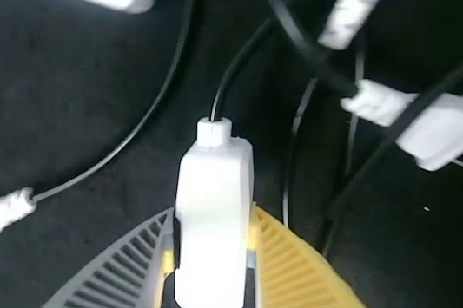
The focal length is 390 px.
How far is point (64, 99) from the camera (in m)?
0.14
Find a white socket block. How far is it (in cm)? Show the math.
Pixel: (214, 184)
Opposite edges: (176, 212), (249, 218)
Size in the image = sqrt((249 - 176)^2 + (218 - 212)^2) = 73 px
True size ≈ 2.1 cm
Depth = focal length * true size / size in the image = 390 * 2.1 / 73 = 11.2 cm
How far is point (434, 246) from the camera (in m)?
0.14
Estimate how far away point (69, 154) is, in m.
0.15
